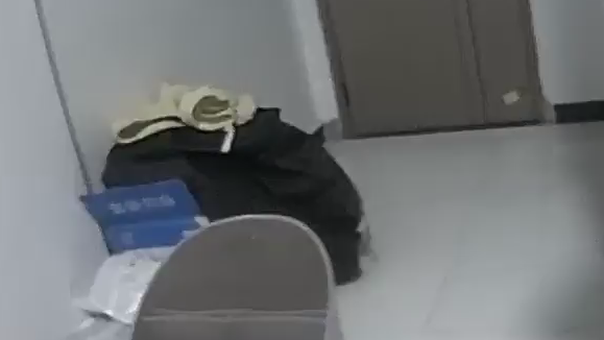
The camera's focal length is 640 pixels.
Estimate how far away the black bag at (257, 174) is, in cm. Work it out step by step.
True size ≈ 50.8 cm
Edges: (154, 133), (361, 217)
Size in the image = √((361 − 154)² + (217 − 133)²) = 223 px
Depth = focal length × true size ÷ size in the image = 640 × 50.8 ÷ 223 = 145.8 cm
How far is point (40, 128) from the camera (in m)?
1.281
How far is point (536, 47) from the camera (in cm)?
234.7
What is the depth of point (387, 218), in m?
1.842
